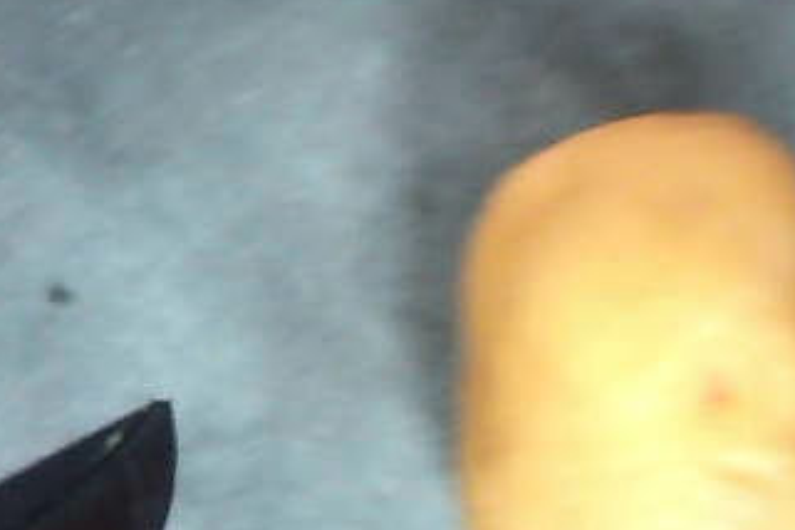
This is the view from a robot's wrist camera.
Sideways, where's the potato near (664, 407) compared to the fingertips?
13 mm to the right
